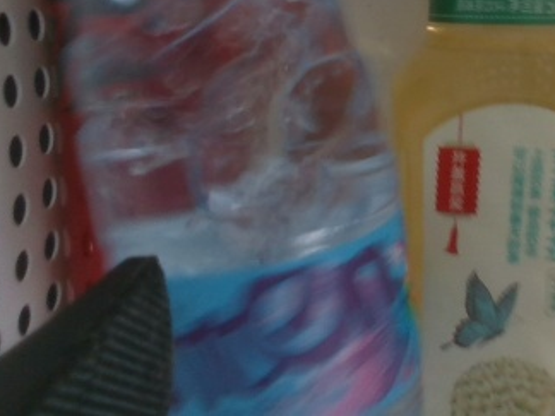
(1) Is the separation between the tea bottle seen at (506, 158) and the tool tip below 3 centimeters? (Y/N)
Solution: N.
